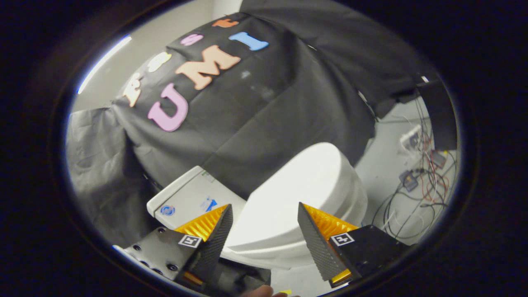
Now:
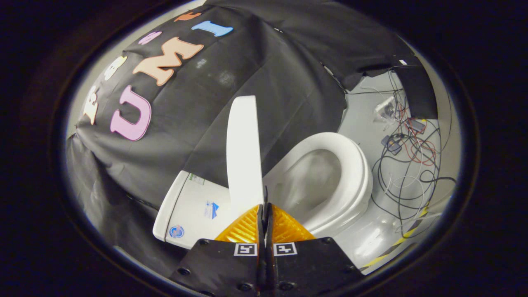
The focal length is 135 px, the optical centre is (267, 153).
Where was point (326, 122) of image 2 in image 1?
[348, 150]
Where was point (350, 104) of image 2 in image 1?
[378, 134]
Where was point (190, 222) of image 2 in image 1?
[184, 207]
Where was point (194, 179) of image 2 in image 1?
[205, 175]
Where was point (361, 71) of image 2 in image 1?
[395, 96]
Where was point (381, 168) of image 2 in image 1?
[391, 204]
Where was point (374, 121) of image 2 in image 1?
[398, 154]
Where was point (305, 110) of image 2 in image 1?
[329, 133]
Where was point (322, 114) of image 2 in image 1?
[345, 141]
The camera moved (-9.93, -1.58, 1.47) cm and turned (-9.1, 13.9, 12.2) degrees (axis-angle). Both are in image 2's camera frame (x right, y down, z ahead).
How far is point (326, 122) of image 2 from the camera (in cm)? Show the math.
Same point in image 1: (348, 150)
Lens distortion: too large to triangulate
Depth ≈ 86.7 cm
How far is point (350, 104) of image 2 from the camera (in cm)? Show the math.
Same point in image 1: (378, 134)
Lens distortion: too large to triangulate
Depth ≈ 89.3 cm
